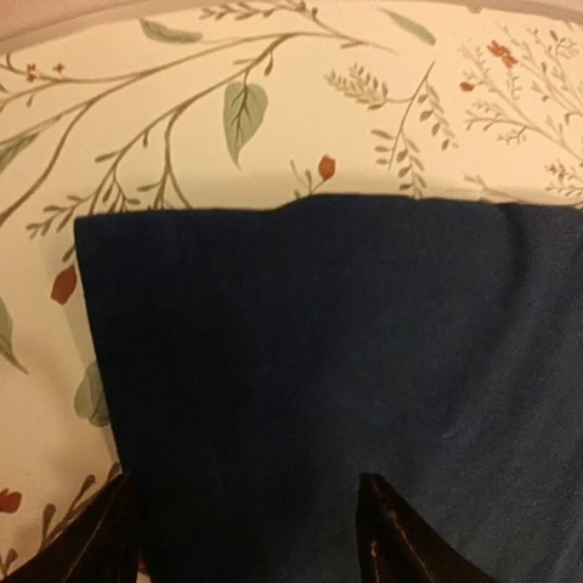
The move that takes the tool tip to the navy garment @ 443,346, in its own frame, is 6.0 centimetres right, 2.0 centimetres up and 3.5 centimetres forward.
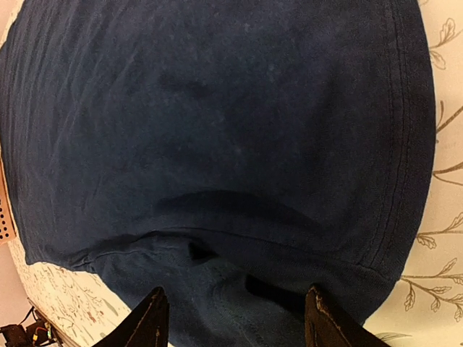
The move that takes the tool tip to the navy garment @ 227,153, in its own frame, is 0.3 centimetres left, 5.0 centimetres up and 3.6 centimetres forward.
